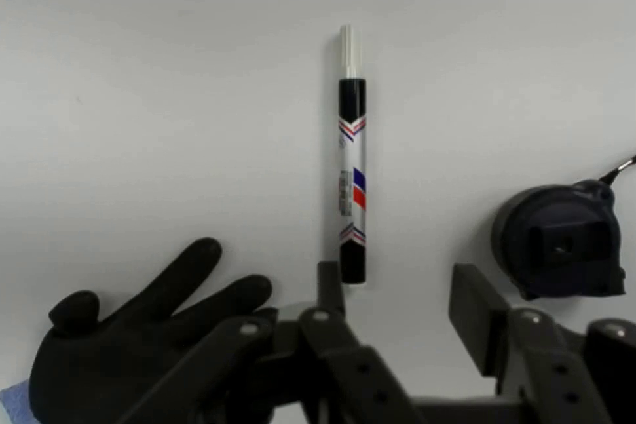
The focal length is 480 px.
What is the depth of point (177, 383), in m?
0.099
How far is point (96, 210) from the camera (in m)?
0.289
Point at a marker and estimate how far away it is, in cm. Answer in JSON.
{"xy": [352, 84], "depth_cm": 25.6}
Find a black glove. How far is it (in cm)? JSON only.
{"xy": [104, 359], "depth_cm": 27.7}
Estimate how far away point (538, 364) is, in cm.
9.9
